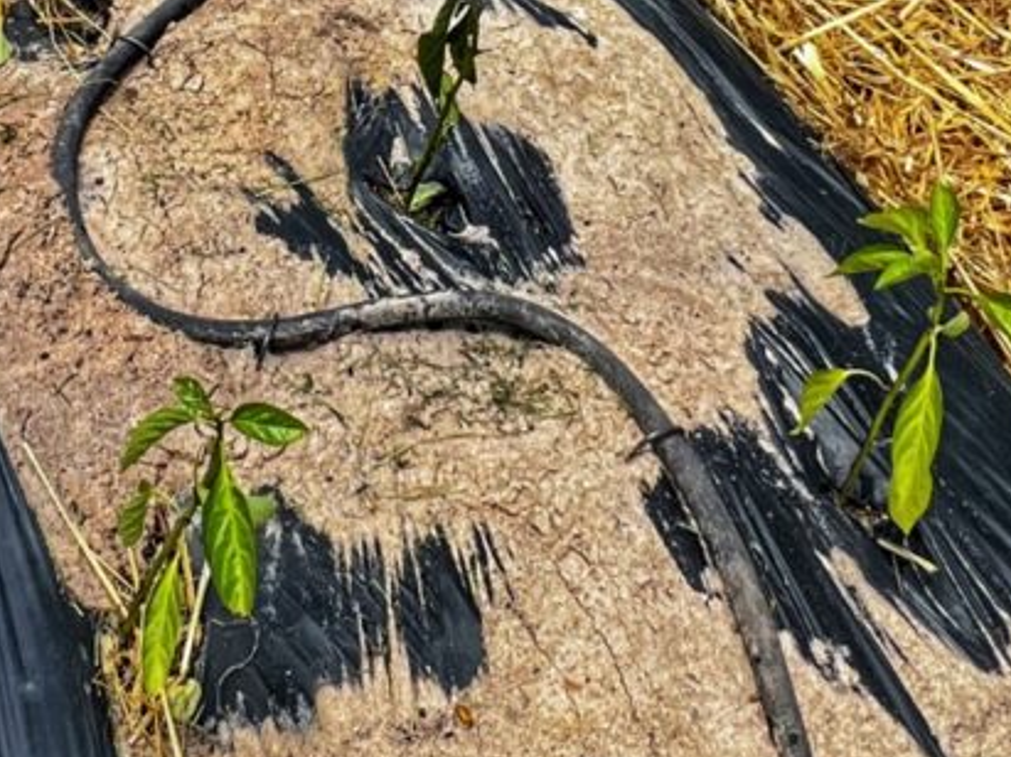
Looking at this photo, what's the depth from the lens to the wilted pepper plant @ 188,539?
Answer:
883 millimeters.
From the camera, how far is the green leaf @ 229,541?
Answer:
760 millimeters.
